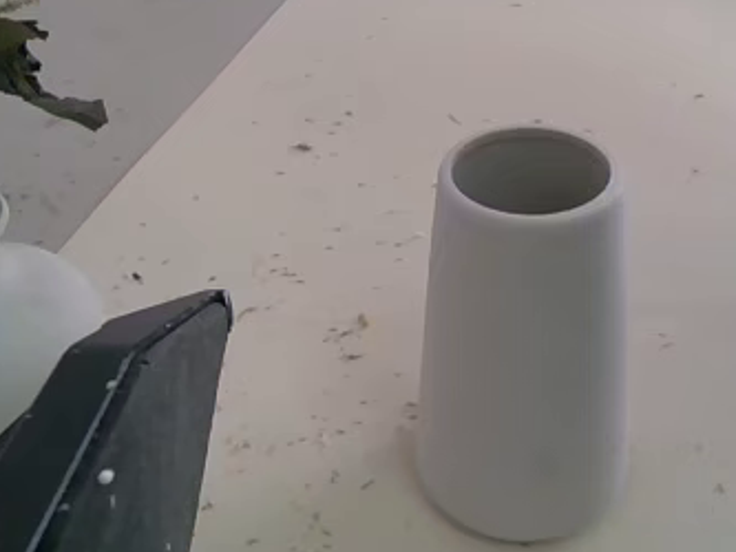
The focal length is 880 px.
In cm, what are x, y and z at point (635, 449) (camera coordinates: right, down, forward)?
(10.7, 6.9, 34.1)

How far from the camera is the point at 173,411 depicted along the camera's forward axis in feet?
0.279

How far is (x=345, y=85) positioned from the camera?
0.606 meters

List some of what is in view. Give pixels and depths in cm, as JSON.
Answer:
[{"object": "cone vase", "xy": [522, 332], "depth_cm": 25.9}]

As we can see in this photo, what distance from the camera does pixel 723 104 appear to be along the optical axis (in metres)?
0.553

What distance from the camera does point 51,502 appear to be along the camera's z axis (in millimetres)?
64

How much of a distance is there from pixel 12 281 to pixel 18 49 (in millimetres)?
70

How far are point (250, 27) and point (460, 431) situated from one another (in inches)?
19.41

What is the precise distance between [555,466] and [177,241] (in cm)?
26.0

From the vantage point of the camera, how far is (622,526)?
315 millimetres

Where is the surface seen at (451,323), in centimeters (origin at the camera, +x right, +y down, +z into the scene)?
(2.6, 1.5, 27.0)

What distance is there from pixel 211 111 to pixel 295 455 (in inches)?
11.97

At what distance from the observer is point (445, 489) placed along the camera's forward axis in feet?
1.025

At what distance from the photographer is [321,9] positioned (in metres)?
0.715

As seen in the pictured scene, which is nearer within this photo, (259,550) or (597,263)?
(597,263)

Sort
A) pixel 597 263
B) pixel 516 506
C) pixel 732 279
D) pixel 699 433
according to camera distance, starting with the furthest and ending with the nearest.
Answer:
pixel 732 279 → pixel 699 433 → pixel 516 506 → pixel 597 263

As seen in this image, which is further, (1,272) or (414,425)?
(414,425)

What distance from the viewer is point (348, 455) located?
1.155ft
